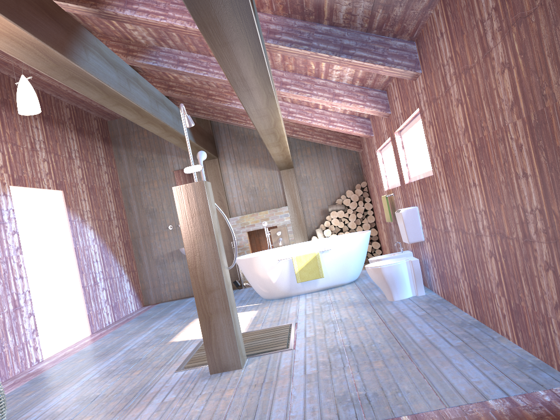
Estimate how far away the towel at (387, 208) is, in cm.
648.2
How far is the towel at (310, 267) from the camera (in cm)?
641.3
